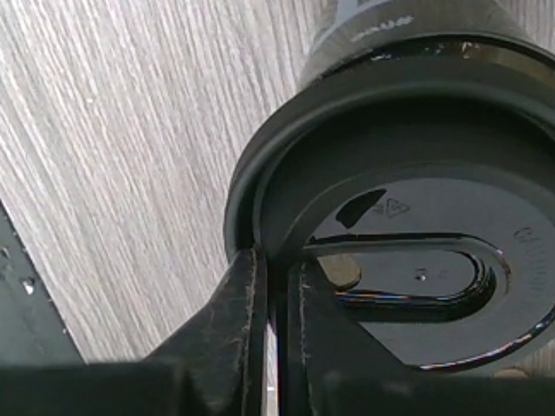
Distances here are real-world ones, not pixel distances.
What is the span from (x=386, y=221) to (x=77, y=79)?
0.169 m

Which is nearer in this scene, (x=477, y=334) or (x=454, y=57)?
(x=454, y=57)

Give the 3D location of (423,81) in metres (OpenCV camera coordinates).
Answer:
(0.028, -0.024, 0.125)

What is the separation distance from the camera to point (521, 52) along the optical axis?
0.447 ft

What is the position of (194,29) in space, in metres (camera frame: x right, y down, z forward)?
(-0.031, -0.066, 0.246)

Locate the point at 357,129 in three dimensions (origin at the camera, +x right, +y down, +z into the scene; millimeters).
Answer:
(16, -16, 131)

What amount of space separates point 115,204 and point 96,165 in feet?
0.072

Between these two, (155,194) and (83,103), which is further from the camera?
(155,194)

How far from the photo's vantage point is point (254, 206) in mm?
149

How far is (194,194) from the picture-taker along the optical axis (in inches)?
11.62

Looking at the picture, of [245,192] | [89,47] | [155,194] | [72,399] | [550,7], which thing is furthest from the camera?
[155,194]

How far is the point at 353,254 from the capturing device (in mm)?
147

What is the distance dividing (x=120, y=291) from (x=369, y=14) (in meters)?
0.218

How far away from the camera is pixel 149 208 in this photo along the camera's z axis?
30.1 centimetres

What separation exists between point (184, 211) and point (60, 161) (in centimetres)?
5.7

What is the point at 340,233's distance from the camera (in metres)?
0.141

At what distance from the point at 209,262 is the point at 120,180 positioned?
0.059 metres

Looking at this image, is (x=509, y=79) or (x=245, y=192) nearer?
(x=509, y=79)

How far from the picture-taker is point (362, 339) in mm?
92

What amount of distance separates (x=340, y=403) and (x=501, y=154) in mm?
95

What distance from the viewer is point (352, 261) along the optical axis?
149mm

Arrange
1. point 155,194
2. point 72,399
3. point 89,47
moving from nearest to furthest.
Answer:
1. point 72,399
2. point 89,47
3. point 155,194

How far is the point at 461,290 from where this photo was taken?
153 millimetres
